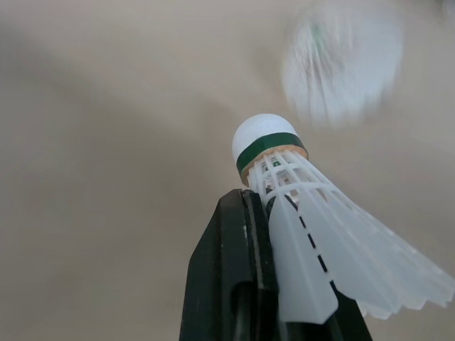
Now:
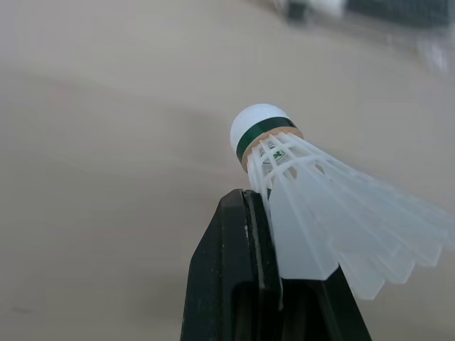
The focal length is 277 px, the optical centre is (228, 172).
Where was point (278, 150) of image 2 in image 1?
moved
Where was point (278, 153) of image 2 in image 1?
moved
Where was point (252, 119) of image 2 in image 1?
moved
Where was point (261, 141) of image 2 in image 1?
moved
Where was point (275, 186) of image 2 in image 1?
moved
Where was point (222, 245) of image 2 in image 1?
on the gripper
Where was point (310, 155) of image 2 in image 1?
moved
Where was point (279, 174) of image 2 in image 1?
moved
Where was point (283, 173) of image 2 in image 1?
moved
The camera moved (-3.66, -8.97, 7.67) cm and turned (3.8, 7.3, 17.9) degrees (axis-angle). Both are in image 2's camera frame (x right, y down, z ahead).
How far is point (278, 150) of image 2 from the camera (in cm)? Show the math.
Match in image 1: it moved, so can't triangulate
Estimated depth ≈ 9.2 cm
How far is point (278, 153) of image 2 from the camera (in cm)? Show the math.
Match in image 1: it moved, so can't triangulate
Estimated depth ≈ 9.1 cm
